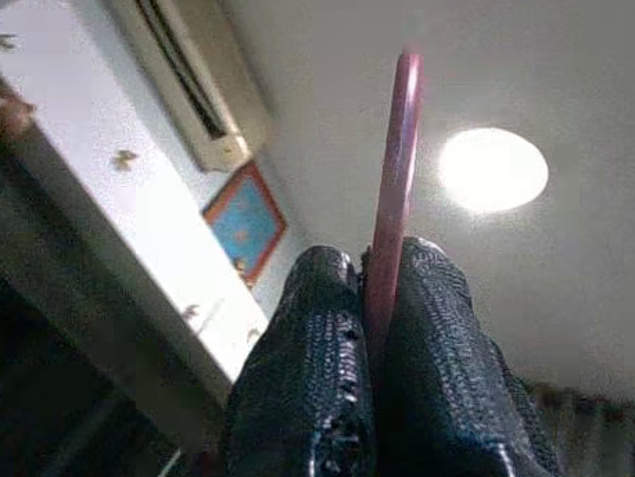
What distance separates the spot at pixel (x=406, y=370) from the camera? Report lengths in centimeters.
6.6 centimeters
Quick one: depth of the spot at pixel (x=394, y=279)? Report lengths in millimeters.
72 millimeters
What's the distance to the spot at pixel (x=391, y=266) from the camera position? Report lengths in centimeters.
7.0 centimeters
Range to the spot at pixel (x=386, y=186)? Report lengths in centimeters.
7.7 centimeters
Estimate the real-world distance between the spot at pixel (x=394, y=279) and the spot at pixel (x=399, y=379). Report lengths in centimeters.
1.3 centimeters
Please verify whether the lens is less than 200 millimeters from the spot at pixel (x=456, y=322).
yep
